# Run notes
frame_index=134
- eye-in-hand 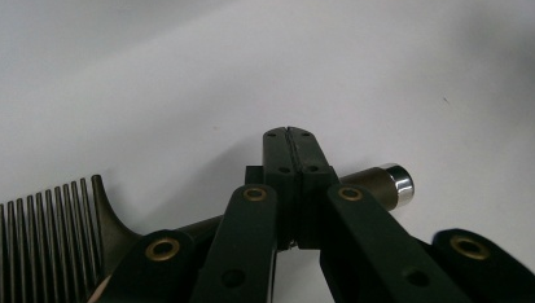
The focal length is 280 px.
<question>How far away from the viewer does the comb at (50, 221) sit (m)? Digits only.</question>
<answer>0.094</answer>
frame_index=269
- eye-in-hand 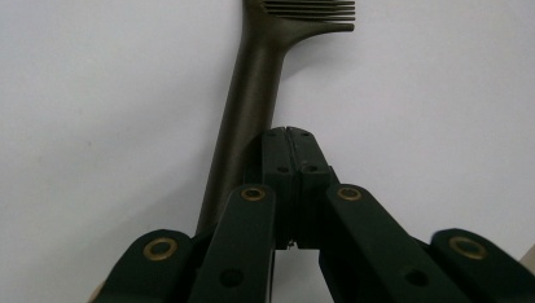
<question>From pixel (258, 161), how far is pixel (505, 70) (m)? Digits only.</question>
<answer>0.144</answer>
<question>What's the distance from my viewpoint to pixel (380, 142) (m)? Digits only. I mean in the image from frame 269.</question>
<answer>0.125</answer>
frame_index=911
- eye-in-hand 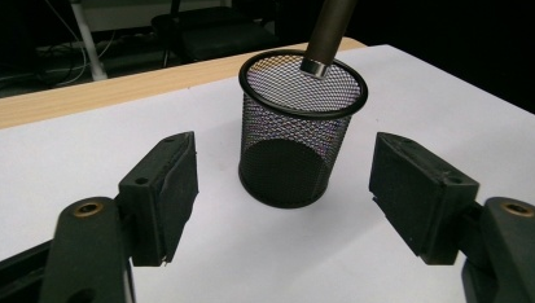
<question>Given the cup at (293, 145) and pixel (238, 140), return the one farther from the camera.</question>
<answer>pixel (238, 140)</answer>
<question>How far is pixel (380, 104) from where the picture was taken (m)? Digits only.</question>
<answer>0.369</answer>
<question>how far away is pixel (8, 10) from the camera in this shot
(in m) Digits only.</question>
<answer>1.079</answer>
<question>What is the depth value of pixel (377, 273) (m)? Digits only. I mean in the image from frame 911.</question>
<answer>0.201</answer>
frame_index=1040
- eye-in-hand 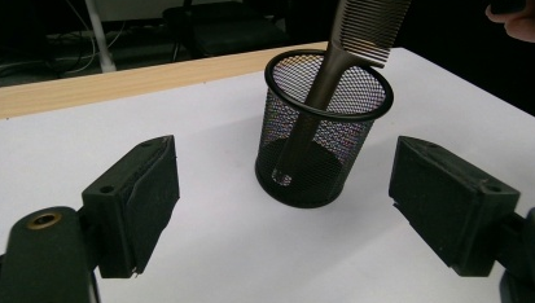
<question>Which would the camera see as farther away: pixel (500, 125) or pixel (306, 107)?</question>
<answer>pixel (500, 125)</answer>
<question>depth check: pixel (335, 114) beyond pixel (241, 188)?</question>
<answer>no</answer>
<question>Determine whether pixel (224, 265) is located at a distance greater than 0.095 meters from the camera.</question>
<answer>yes</answer>
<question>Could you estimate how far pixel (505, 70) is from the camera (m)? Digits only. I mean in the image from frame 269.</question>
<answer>0.145</answer>
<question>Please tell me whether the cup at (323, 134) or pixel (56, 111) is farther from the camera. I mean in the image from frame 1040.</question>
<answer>pixel (56, 111)</answer>
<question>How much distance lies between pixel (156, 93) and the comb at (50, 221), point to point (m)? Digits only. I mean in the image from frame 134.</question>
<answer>0.062</answer>
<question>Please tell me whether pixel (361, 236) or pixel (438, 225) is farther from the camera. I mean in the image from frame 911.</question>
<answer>pixel (361, 236)</answer>
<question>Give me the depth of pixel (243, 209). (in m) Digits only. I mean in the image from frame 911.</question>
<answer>0.230</answer>
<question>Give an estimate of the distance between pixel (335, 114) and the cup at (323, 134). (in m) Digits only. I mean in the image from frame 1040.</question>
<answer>0.017</answer>
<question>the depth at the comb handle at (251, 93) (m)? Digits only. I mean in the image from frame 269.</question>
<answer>0.094</answer>
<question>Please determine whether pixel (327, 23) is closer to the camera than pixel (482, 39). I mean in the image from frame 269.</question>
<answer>yes</answer>
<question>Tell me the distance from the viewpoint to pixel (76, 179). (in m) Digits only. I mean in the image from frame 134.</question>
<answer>0.103</answer>
